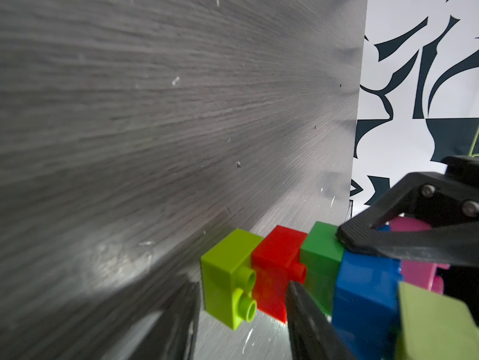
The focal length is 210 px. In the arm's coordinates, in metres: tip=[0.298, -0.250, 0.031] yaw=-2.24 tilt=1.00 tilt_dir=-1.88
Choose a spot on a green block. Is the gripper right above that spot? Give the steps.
Green block: at (232, 256)
Going straight down, the gripper lands at: (238, 294)
Offset right in the image ≈ 0.002 m
Offset up in the image ≈ 0.015 m
Image right, in the arm's axes = (cos(yaw), sin(yaw)) = (cos(-2.24), sin(-2.24)) = (-0.620, -0.784)
Image up, in the arm's axes = (-sin(yaw), cos(yaw)) = (0.784, -0.620)
Move = offset right × image right + offset up × image up = 0.002 × (-0.620, -0.784) + 0.015 × (0.784, -0.620) = (0.011, -0.011) m
New position = tip + move = (0.298, -0.250) + (0.011, -0.011) = (0.309, -0.261) m
Length of the move = √(0.011² + (-0.011)²) = 0.016 m
Lined up (within 0.02 m)? 0.016 < 0.02, so yes
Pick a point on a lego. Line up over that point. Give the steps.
Lego: at (278, 253)
Going straight down, the gripper lands at: (238, 294)
Offset right in the image ≈ 0.014 m
Offset up in the image ≈ 0.016 m
Image right, in the arm's axes = (cos(yaw), sin(yaw)) = (cos(-2.24), sin(-2.24)) = (-0.620, -0.784)
Image up, in the arm's axes = (-sin(yaw), cos(yaw)) = (0.784, -0.620)
Move = offset right × image right + offset up × image up = 0.014 × (-0.620, -0.784) + 0.016 × (0.784, -0.620) = (0.004, -0.021) m
New position = tip + move = (0.298, -0.250) + (0.004, -0.021) = (0.302, -0.271) m
Length of the move = √(0.004² + (-0.021)²) = 0.021 m
Already lined up (within 0.02 m)? 0.021 ≥ 0.02, so no
